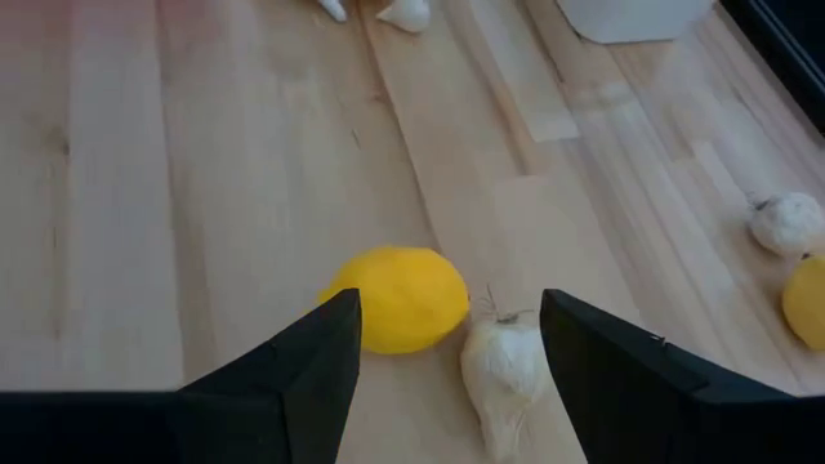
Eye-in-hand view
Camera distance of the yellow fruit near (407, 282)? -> 18.3 cm, roughly.
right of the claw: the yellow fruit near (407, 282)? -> No
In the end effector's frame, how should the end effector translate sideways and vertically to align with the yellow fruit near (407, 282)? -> Move 1.5 cm to the left and 2.8 cm down.
